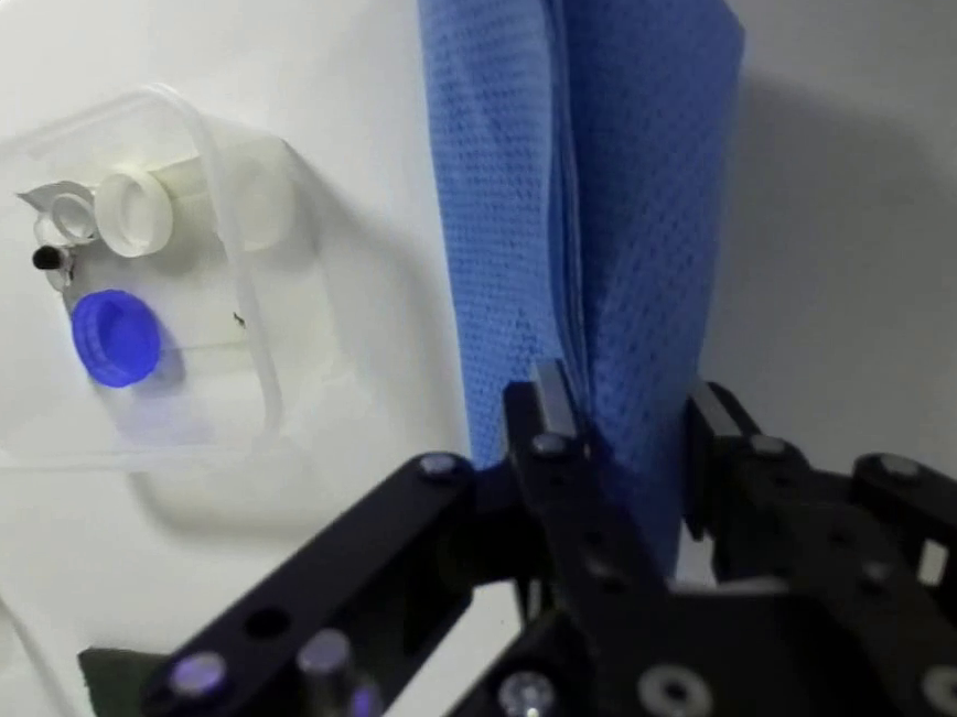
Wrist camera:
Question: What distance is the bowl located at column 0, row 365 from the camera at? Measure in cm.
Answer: It's about 36.5 cm away.

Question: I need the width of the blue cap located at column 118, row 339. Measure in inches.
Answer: Close to 1.2 in.

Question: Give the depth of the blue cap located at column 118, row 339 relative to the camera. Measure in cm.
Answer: About 30.7 cm from the camera.

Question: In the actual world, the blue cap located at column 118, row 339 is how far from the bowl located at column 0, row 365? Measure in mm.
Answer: Roughly 99 mm.

